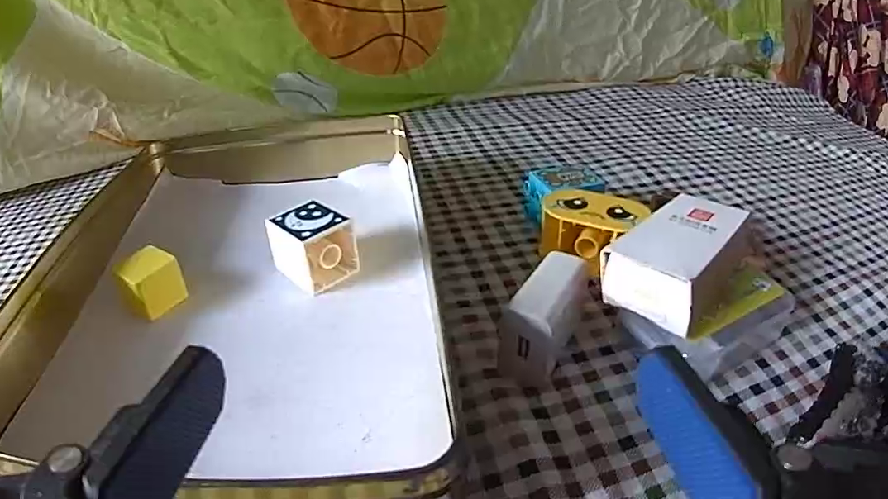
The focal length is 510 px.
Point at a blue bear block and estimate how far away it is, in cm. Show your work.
Position in the image: (560, 177)
Endpoints: (523, 203), (590, 169)
Apparent size = √((590 - 523)² + (203 - 169)²) = 75 px
Physical size ≈ 4.7 cm
Distance from the camera = focal length × physical size / apparent size = 510 × 4.7 / 75 = 32.0 cm
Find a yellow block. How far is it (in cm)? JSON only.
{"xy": [151, 282], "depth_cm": 22.4}
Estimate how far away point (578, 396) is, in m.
0.19
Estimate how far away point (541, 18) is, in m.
0.50
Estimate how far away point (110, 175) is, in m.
0.43
